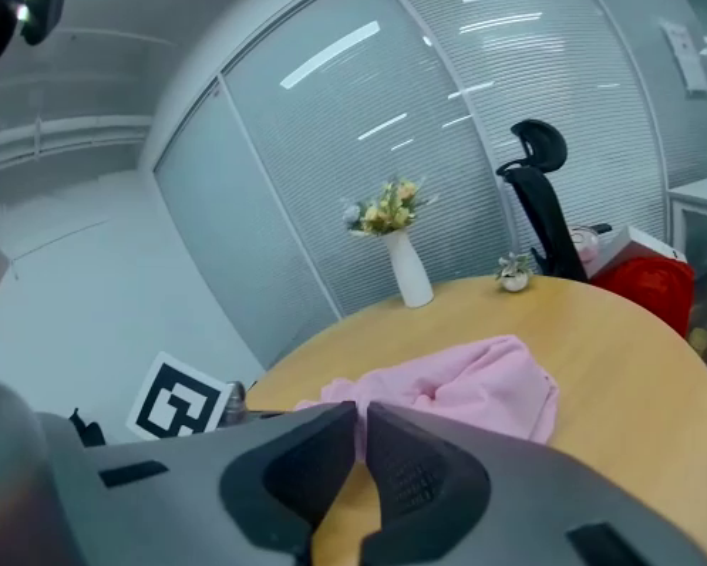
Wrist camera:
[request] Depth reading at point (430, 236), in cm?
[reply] Around 104.5 cm
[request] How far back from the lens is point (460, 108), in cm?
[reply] Around 76.5 cm
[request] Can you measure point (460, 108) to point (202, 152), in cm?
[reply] Around 161.6 cm
